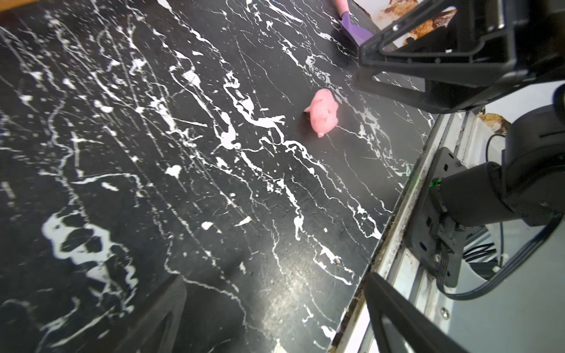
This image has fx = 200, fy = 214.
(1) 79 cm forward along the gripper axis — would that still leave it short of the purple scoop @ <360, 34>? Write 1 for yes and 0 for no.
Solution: 0
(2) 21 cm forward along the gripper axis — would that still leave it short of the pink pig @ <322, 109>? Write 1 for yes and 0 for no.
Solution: 0
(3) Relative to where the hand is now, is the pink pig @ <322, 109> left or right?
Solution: Right
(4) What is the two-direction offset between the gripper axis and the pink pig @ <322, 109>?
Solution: Right: 52 mm, up: 47 mm
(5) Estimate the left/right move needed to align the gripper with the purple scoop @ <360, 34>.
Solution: Right: 150 mm
